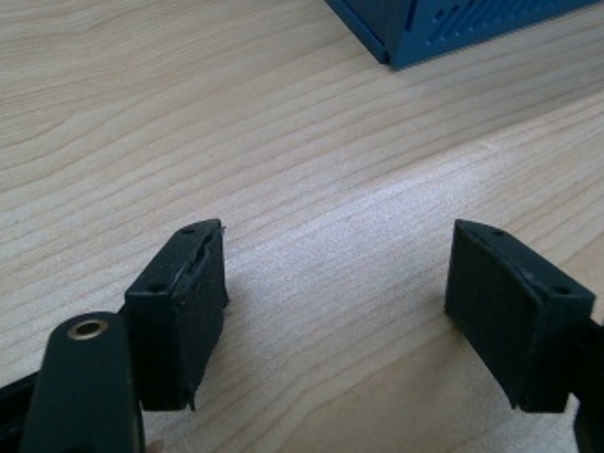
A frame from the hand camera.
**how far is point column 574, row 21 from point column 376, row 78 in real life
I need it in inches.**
3.6 in

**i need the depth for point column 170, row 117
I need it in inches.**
5.5 in

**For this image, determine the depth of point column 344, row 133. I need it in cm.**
13.6 cm

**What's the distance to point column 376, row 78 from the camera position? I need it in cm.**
15.0 cm

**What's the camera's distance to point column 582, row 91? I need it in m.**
0.148 m

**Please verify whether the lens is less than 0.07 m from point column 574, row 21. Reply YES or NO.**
NO

